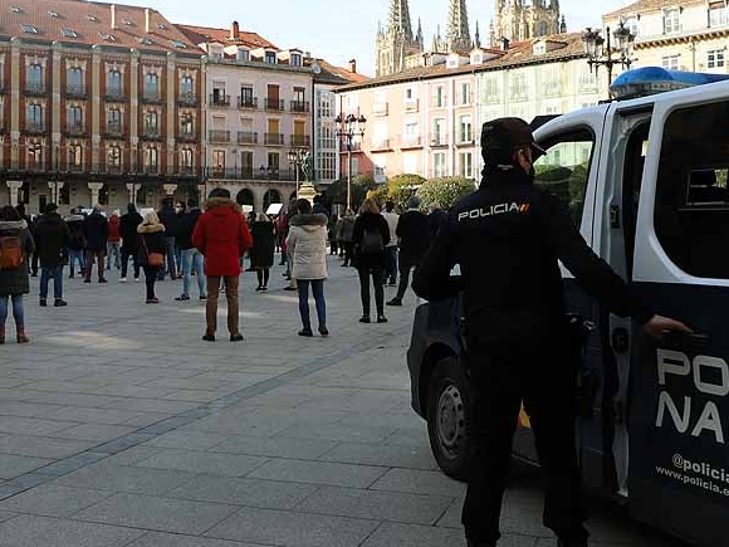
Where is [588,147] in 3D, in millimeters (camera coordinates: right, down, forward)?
(1045, -595, 5238)

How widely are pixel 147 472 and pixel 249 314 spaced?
1015 centimetres

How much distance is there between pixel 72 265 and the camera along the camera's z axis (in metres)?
26.2

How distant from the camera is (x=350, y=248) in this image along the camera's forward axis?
968 inches

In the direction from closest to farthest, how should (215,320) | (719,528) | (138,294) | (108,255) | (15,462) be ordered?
(719,528) → (15,462) → (215,320) → (138,294) → (108,255)

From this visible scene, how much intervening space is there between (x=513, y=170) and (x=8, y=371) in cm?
731

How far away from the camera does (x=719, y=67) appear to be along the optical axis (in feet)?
225

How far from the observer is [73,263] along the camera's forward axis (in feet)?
85.6

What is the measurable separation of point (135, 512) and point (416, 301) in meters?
13.0

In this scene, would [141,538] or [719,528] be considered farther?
[141,538]

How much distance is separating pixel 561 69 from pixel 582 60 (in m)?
2.14

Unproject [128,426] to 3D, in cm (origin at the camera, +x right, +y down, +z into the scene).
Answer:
(-166, 108, 761)

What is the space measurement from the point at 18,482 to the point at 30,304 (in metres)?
12.3

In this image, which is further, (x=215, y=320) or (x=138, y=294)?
(x=138, y=294)

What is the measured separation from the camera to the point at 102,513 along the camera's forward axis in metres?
5.41

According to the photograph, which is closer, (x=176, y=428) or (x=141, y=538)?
(x=141, y=538)

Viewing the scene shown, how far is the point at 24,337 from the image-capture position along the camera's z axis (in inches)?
500

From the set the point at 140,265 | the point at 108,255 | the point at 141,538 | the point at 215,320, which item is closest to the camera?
the point at 141,538

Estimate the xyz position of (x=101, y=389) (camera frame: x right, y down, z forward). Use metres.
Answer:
(-2.27, 1.00, 9.25)

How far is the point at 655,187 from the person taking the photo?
4.55m

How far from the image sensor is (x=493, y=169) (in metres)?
4.38

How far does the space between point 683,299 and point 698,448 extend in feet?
1.78

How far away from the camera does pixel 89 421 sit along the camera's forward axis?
25.5 feet
